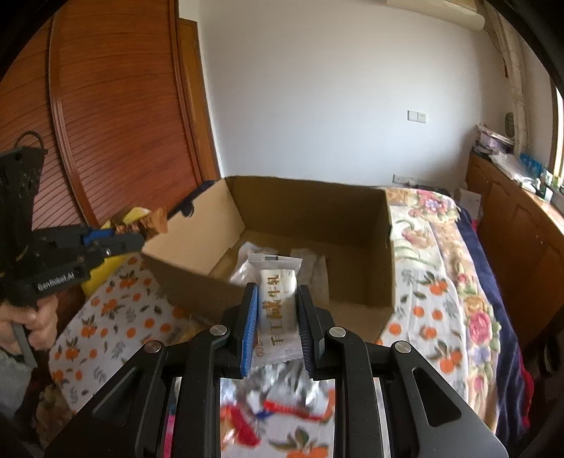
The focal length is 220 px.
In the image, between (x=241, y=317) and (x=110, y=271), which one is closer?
(x=241, y=317)

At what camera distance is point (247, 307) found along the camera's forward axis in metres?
0.095

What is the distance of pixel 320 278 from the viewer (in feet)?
1.059

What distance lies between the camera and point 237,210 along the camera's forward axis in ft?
1.472

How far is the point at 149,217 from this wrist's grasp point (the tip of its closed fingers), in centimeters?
13.8

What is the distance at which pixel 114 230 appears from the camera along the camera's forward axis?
0.171 m

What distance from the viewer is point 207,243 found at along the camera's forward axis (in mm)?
371

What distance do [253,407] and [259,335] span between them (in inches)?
6.14

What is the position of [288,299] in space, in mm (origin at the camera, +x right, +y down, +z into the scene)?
(7, 36, 114)

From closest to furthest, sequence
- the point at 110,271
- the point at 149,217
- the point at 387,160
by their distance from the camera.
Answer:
the point at 149,217 → the point at 110,271 → the point at 387,160

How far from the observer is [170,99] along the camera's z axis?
85.7 centimetres

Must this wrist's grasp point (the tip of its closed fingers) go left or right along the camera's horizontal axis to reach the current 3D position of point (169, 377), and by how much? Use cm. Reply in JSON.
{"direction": "left", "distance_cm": 4.0}

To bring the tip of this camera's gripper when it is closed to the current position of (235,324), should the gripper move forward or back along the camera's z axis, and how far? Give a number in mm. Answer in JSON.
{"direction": "back", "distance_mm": 42}

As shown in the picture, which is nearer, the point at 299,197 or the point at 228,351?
the point at 228,351

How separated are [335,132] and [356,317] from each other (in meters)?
1.873

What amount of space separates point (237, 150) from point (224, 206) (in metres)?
1.921

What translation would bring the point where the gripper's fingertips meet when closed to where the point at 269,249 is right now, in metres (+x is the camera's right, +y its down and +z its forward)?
(-0.014, -0.006, 0.273)

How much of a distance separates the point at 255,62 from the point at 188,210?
1917 mm

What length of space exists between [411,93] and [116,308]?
2.132m

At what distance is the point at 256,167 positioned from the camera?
2.177 meters

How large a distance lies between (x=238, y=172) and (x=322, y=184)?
2.080 m

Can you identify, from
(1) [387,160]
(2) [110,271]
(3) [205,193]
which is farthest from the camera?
(1) [387,160]

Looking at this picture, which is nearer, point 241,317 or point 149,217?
point 241,317

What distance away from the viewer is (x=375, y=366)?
0.062 meters

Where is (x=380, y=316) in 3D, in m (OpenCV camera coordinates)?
(0.085, 0.068, 0.153)

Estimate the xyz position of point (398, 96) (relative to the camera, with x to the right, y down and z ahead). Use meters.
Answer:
(1.009, -1.131, 1.309)

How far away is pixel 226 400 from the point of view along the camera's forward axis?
19.0 centimetres
